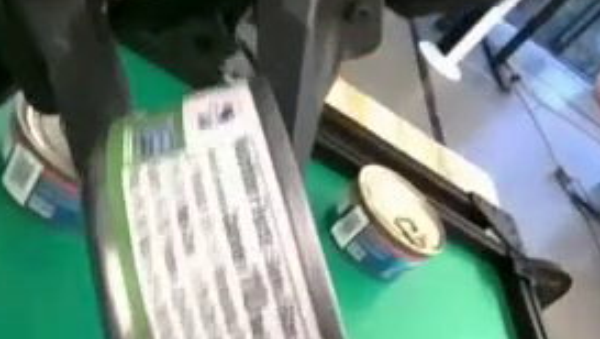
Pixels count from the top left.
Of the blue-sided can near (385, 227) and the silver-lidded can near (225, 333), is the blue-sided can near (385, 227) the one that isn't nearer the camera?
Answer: Yes.
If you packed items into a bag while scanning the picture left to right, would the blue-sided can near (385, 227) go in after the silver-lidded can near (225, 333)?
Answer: Yes.
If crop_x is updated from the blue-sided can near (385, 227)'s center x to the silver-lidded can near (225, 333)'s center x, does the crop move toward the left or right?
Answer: Left.
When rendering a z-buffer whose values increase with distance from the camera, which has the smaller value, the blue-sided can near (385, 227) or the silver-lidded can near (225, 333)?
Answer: The silver-lidded can.
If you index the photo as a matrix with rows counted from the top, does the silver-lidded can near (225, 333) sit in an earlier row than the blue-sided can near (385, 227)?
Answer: No.
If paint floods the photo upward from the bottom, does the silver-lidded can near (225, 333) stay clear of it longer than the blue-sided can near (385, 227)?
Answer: No.
